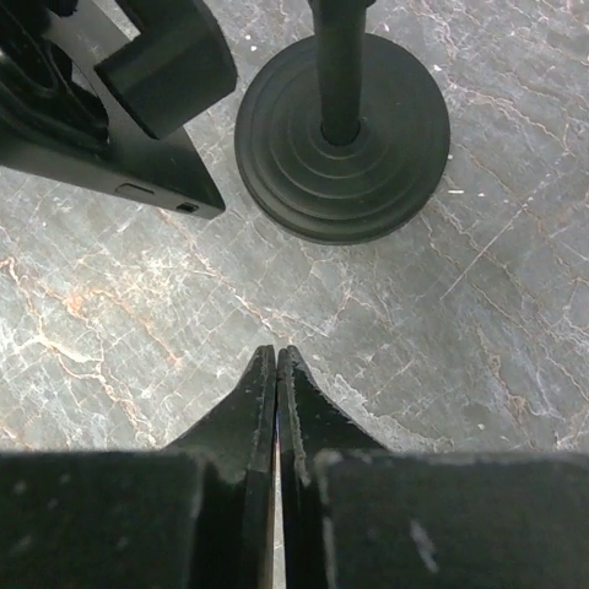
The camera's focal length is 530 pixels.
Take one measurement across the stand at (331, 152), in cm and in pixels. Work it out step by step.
Real size ~ 11.1 cm
Edge pixels: (279, 224), (406, 51)
Apparent size = sqrt((406 - 279)**2 + (224 - 51)**2) = 215 px
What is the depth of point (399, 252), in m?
0.28
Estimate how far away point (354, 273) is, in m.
0.28
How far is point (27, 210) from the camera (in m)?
0.30
